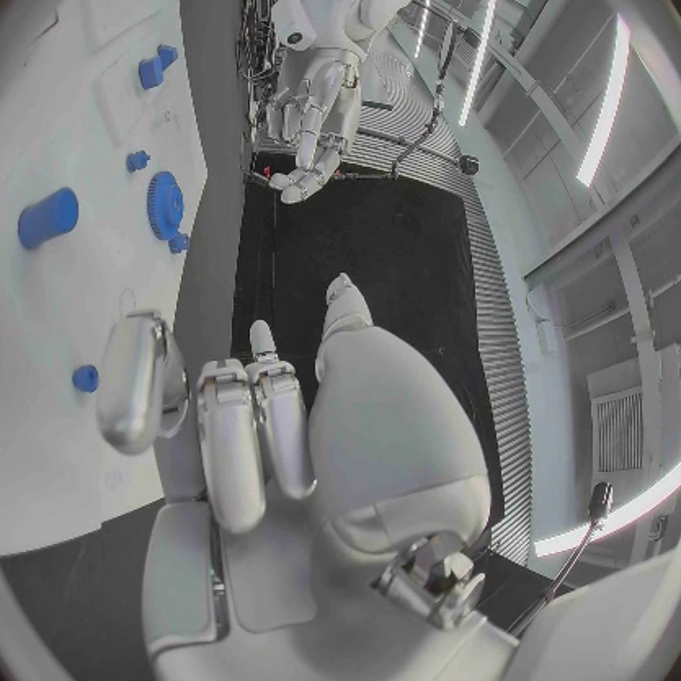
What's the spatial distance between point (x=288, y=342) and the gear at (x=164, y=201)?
75.1 centimeters
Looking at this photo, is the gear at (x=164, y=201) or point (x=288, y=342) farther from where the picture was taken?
point (x=288, y=342)
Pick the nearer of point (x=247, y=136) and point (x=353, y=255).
point (x=247, y=136)
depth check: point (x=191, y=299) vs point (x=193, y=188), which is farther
point (x=191, y=299)
